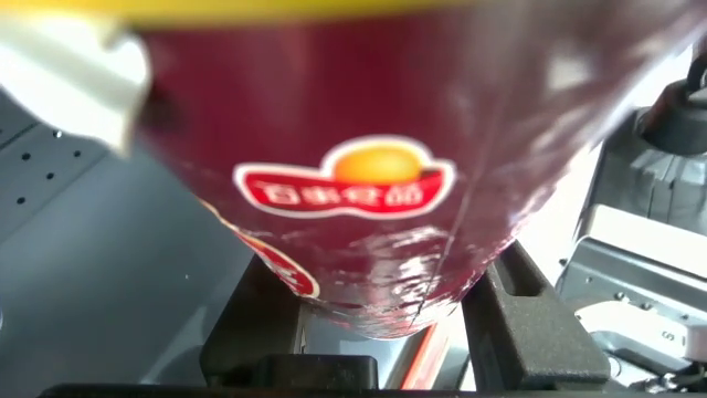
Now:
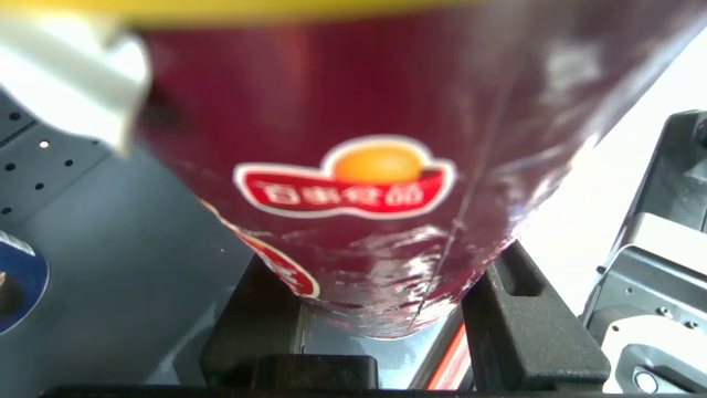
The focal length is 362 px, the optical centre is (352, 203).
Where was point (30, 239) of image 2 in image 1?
out of view
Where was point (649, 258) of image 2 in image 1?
[605, 247]
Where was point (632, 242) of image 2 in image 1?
[588, 233]
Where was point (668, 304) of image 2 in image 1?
[625, 289]
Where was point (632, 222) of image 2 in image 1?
[587, 215]
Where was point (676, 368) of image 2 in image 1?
[636, 350]
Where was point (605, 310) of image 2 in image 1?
[569, 300]
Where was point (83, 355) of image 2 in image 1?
out of view
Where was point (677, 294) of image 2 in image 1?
[633, 280]
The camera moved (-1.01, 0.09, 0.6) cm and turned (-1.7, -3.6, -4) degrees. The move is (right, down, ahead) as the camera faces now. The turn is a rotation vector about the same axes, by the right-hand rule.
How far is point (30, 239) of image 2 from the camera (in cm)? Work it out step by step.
Same point in image 1: out of view, so can't triangulate
Depth: about 24.3 cm
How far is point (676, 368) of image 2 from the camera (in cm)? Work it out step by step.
Same point in image 1: (636, 350)
Lens distortion: small
Corrected for the turn = (636, 350) rotated by (1.7, 3.6, 4) degrees = (659, 366)
Parallax in x = 659 - 676 = -17 px
Pixels from centre = 659 - 352 = 307 px
Depth = (focal length * move right - pixels from centre * move ahead) / parallax = (362 * (-1.01) - 307 * 0.6) / (-17) = (-365.62 - 184.2) / (-17) = -549.82 / (-17) = 32.3 cm
